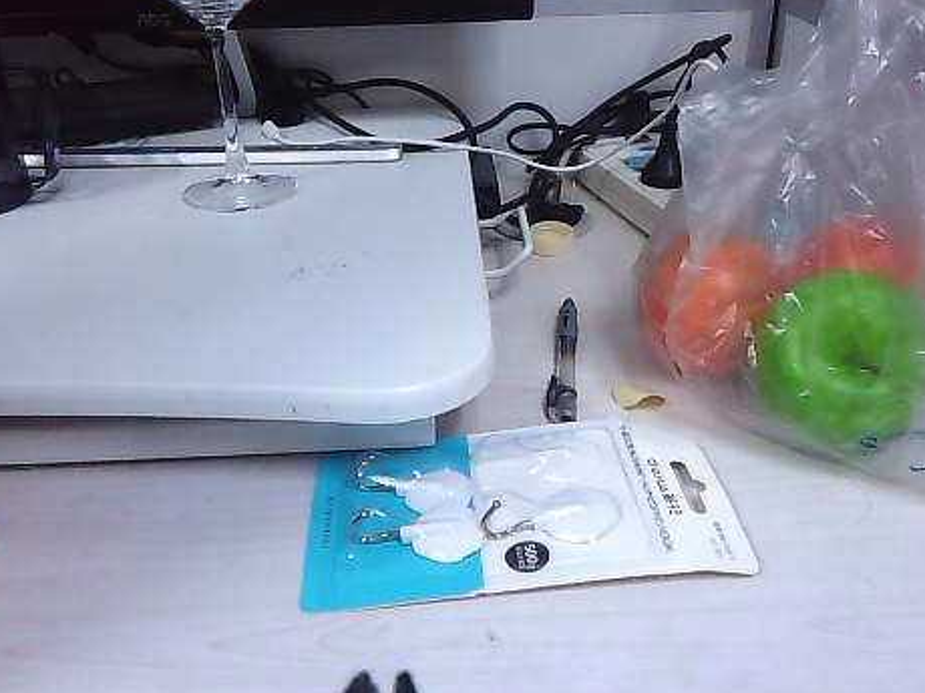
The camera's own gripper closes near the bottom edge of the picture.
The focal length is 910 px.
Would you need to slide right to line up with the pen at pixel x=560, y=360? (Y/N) Y
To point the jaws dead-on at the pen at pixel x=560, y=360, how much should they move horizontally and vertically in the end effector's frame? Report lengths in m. The gripper should go 0.051 m right and 0.195 m down.
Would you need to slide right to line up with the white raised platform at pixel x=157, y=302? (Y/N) N
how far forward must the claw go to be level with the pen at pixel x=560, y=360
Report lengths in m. About 0.357 m, forward only.
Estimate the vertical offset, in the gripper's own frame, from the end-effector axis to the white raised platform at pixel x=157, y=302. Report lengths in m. It's 0.148 m down.
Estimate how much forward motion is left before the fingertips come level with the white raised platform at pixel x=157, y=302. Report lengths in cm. I'd say 33.4 cm.
